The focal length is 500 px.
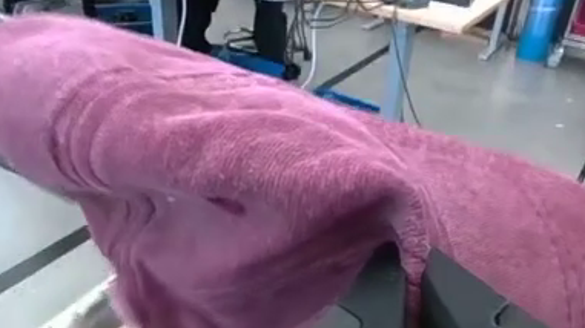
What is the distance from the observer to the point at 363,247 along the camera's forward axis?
107mm

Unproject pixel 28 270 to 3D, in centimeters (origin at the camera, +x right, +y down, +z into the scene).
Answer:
(-76.7, 31.6, 156.5)

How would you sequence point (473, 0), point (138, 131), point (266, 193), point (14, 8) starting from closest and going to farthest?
point (266, 193) → point (138, 131) → point (473, 0) → point (14, 8)

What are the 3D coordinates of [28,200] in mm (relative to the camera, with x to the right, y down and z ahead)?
(-909, 128, 1867)

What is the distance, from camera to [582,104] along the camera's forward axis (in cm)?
295.5

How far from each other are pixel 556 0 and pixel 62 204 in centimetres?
334.9

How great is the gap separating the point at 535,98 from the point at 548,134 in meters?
0.521

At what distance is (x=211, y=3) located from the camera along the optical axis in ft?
8.056

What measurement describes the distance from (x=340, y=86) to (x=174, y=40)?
91.2 cm

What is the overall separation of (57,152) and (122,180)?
24 millimetres

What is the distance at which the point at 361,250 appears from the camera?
0.107m

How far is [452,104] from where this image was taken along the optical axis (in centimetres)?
279.4

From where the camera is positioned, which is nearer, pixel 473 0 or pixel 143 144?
pixel 143 144

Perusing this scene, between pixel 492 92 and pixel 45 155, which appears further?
pixel 492 92

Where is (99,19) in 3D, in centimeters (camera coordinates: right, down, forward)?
(-94.7, -71.9, 265.2)

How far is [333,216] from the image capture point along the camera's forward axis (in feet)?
0.340

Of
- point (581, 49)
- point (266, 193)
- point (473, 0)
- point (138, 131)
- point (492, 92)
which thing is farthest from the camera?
point (581, 49)

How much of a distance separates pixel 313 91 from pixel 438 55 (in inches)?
52.32

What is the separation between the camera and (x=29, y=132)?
148mm

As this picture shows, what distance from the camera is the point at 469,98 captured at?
9.454ft

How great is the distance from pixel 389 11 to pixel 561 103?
2026 millimetres

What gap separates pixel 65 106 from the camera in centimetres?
14.2

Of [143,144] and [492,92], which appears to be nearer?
[143,144]
